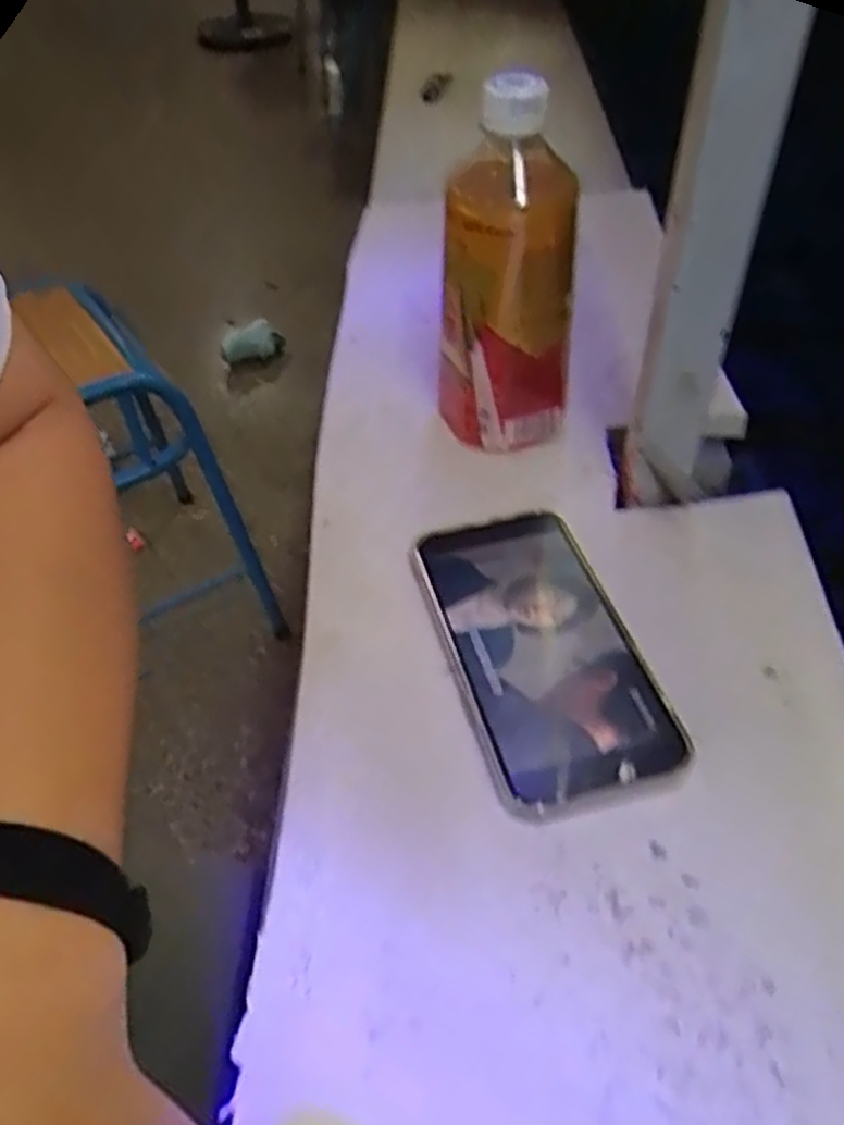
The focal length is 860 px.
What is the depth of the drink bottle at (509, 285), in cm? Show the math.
Opposite edges: (518, 69), (497, 454)
Physical size ≈ 20.2 cm
Apparent size = √((518 − 497)² + (454 − 69)²) = 386 px
Depth = focal length × physical size / apparent size = 860 × 20.2 / 386 = 45.0 cm
